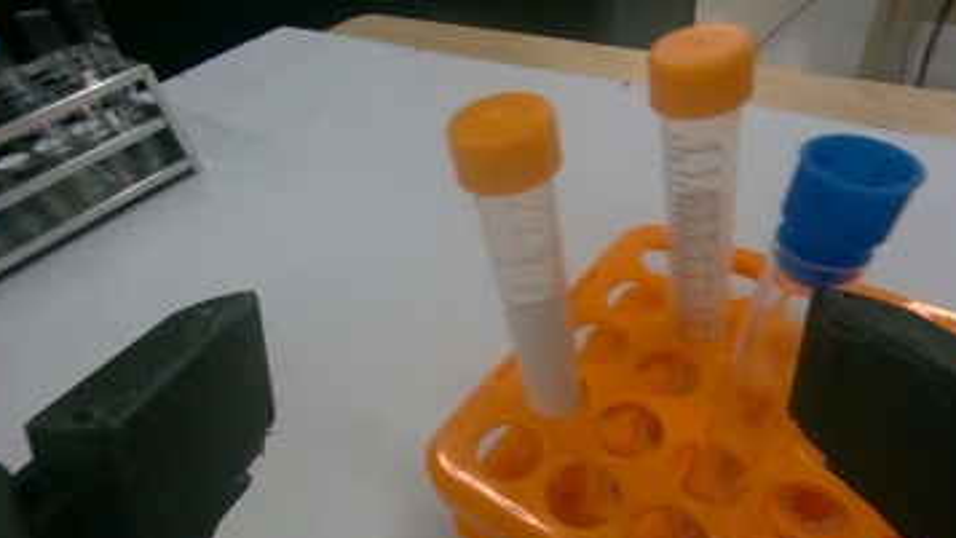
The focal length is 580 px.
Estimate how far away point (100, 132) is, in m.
0.350
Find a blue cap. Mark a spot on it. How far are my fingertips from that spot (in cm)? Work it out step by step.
Where the fingertips would meet: at (535, 365), depth ≈ 11.2 cm
Blue cap: at (858, 177), depth ≈ 8.4 cm
Forward = object depth - fingertip depth = 8.4 - 11.2 = -2.8 cm
Right of the fingertips ≈ 4.5 cm
Down from the fingertips ≈ -2.9 cm
Straight-line distance = √(forward² + right² + down²) = √((-2.8)² + 4.5² + (-2.9)²) = 6.0 cm
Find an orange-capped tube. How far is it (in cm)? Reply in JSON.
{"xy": [504, 140], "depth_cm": 10.2}
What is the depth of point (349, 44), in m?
0.533
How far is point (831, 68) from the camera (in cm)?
177.4
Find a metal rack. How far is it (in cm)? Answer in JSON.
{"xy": [30, 172], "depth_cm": 33.4}
